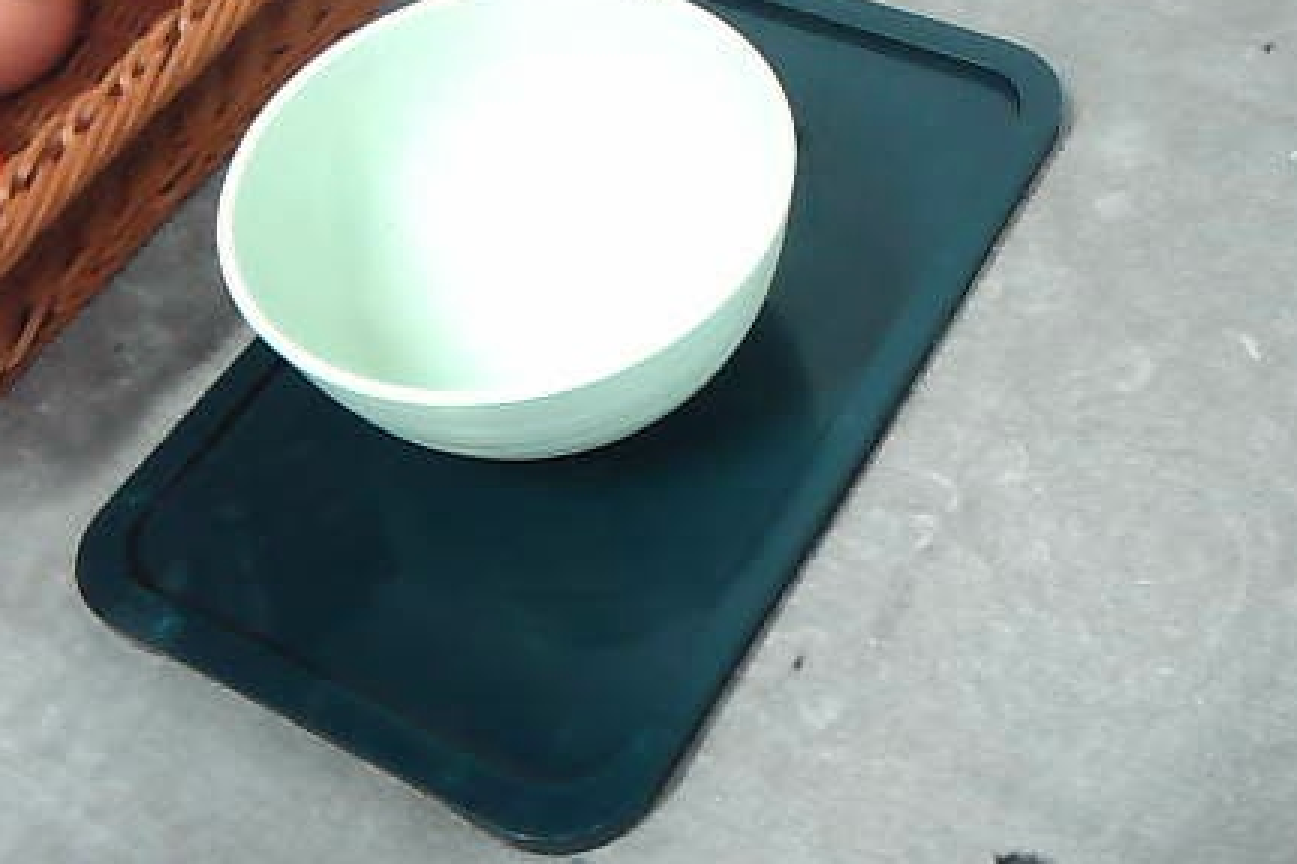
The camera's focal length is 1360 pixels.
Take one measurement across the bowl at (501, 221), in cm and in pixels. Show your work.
Actual span ≈ 12.9 cm
Edges: (233, 161), (778, 260)
Span in pixels = √((778 − 233)² + (260 − 161)²) = 554 px
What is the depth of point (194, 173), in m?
0.396
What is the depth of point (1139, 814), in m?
0.295
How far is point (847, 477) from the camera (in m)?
0.335
